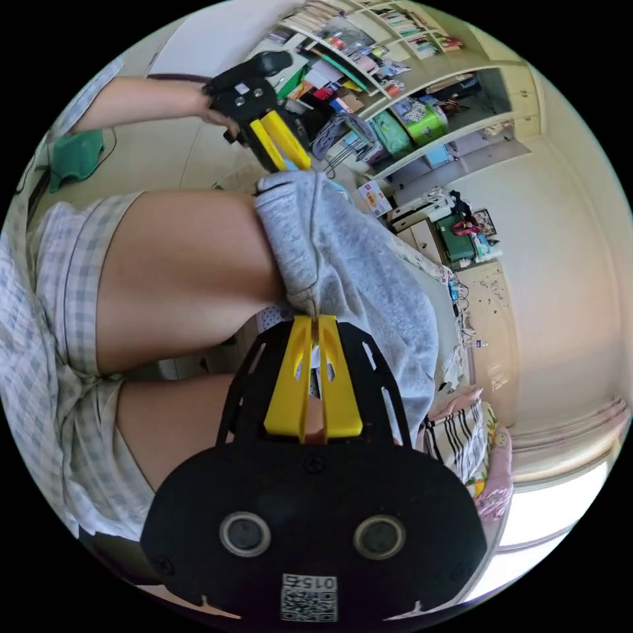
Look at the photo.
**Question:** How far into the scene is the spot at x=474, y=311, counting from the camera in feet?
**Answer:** 7.1 ft

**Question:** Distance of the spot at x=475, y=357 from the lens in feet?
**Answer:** 7.2 ft

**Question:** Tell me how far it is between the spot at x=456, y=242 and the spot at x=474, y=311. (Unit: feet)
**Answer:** 3.4 ft

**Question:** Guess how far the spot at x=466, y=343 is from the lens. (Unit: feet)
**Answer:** 6.4 ft

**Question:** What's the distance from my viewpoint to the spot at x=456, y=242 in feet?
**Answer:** 6.6 ft

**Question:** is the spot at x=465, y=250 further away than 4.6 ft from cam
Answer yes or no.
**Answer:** Yes

